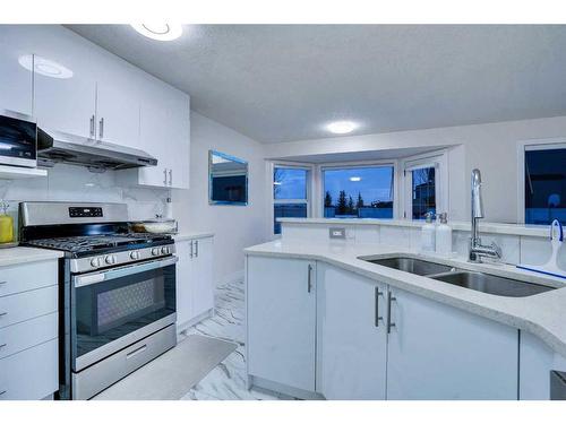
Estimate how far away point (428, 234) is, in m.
1.581
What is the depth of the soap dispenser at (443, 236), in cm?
149.4
